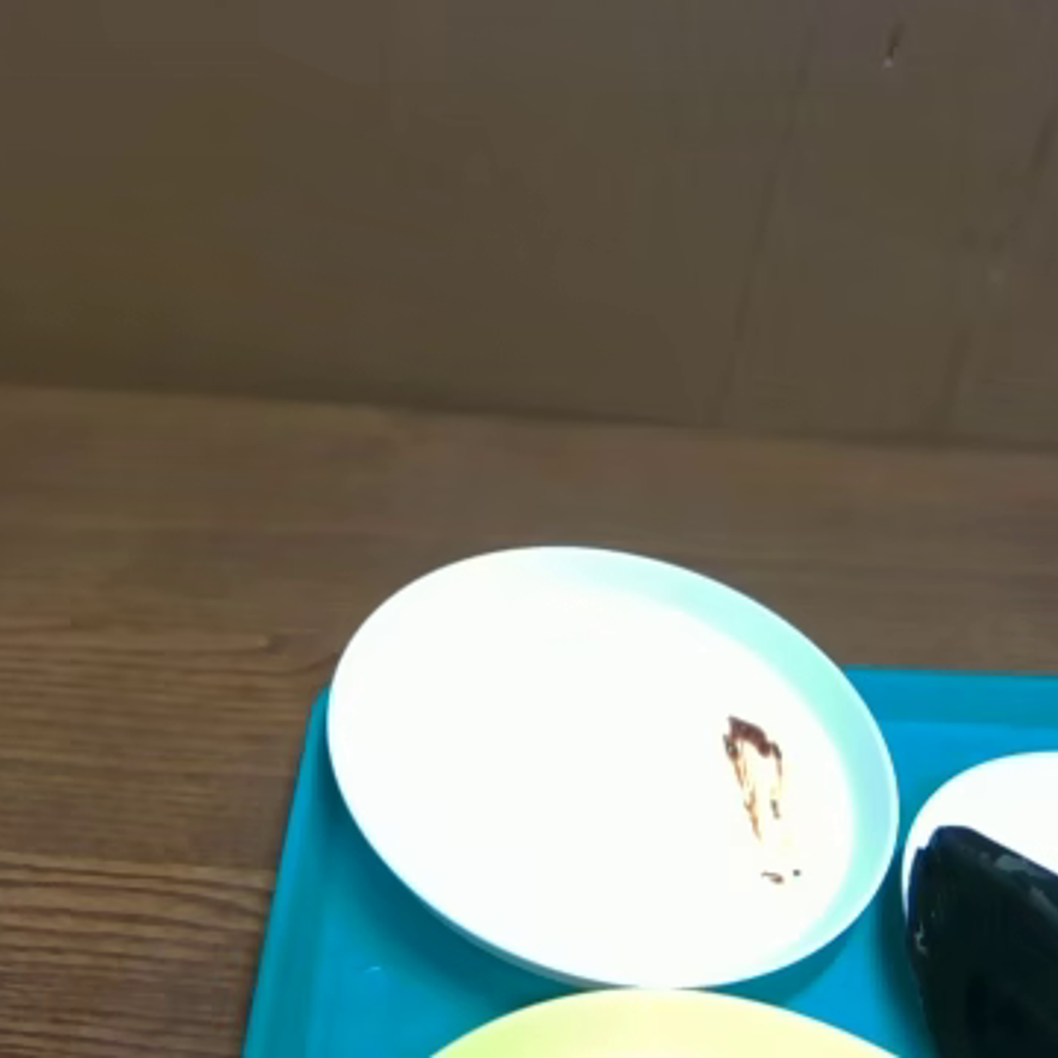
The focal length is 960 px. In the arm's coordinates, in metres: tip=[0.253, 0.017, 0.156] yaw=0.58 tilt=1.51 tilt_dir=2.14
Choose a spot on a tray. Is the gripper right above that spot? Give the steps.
Tray: at (377, 983)
Where the gripper would land: below the picture
Gap right in the picture ≈ -0.007 m
Gap up in the picture ≈ 0.102 m
Picture right, in the arm's axes = (cos(yaw), sin(yaw)) = (cos(0.58), sin(0.58)) = (0.836, 0.548)
Picture up, in the arm's axes = (-sin(yaw), cos(yaw)) = (-0.548, 0.836)
Move = gap right × picture right + gap up × picture up = -0.007 × (0.836, 0.548) + 0.102 × (-0.548, 0.836) = (-0.062, 0.081) m
New position = tip + move = (0.253, 0.017) + (-0.062, 0.081) = (0.191, 0.098) m
Length of the move = √((-0.062)² + 0.081²) = 0.102 m
Lined up (within 0.02 m)? 0.102 ≥ 0.02, so no
